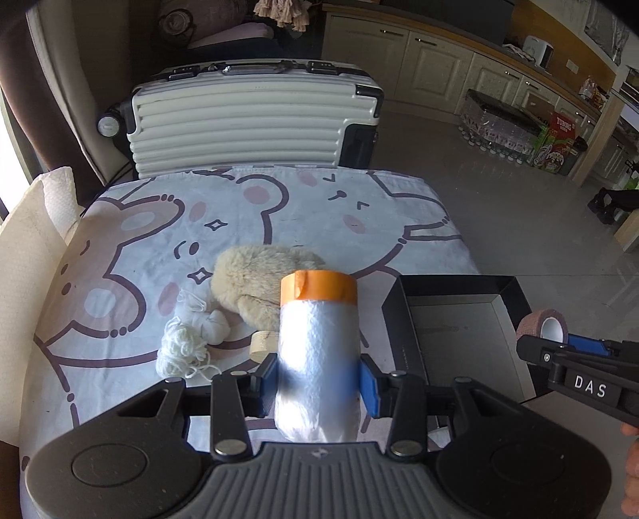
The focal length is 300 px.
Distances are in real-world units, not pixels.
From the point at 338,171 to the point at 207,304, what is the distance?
36.6 centimetres

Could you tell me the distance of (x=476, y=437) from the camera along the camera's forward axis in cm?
5.9

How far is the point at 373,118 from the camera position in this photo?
0.48 metres

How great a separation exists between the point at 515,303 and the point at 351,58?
3.990 ft

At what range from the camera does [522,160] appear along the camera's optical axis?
117.6 centimetres

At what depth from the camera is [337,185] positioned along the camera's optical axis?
52.7cm

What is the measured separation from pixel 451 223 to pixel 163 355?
0.52 meters

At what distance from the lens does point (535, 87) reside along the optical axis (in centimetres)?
100.9

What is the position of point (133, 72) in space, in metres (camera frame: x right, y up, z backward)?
(-0.484, 0.574, -0.503)

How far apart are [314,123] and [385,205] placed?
0.20m

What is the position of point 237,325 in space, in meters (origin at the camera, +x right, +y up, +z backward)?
(-0.098, -0.040, -0.351)

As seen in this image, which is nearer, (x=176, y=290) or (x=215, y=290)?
(x=215, y=290)

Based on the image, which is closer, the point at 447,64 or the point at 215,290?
the point at 215,290

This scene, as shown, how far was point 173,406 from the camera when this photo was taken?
0.251 ft

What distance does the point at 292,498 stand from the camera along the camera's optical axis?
0.05 metres

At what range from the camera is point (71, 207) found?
40.7 centimetres

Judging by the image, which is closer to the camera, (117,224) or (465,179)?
(117,224)

